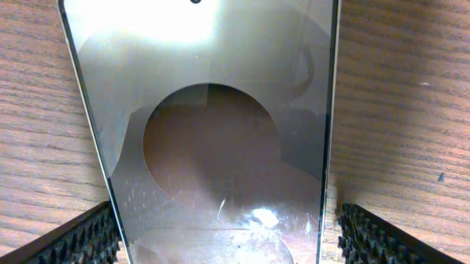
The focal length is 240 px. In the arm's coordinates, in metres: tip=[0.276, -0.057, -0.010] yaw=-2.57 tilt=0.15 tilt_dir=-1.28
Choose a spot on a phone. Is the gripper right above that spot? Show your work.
Phone: at (204, 72)
Going straight down, the gripper lands at: (234, 216)
Error right in the image ~ -0.009 m
Error up in the image ~ 0.057 m
Image right, in the arm's axes = (cos(yaw), sin(yaw)) = (cos(-2.57), sin(-2.57)) = (-0.841, -0.541)
Image up, in the arm's axes = (-sin(yaw), cos(yaw)) = (0.541, -0.841)
Move = error right * image right + error up * image up = -0.009 * (-0.841, -0.541) + 0.057 * (0.541, -0.841) = (0.038, -0.043) m
Goal = tip + move = (0.276, -0.057) + (0.038, -0.043) = (0.314, -0.100) m
Length of the move = sqrt(0.038**2 + (-0.043)**2) = 0.057 m
Lined up (within 0.02 m)? 0.057 >= 0.02, so no
